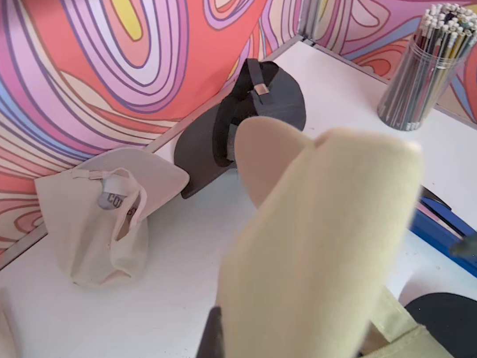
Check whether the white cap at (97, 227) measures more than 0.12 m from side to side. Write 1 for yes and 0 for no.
1

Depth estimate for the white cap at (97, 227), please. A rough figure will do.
Its depth is about 18 in.

